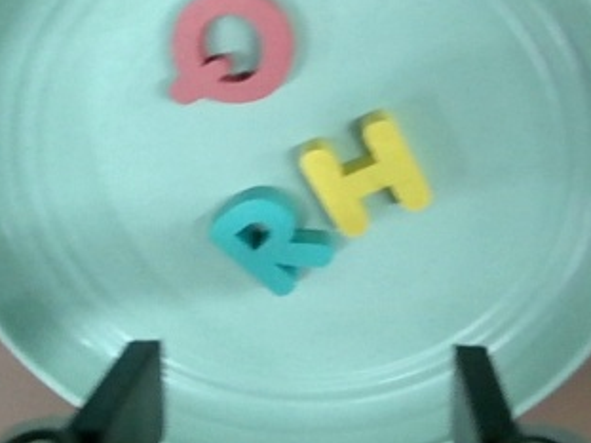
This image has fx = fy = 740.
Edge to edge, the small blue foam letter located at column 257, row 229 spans 3.1 cm.
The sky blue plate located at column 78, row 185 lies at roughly 22.5 cm from the camera.
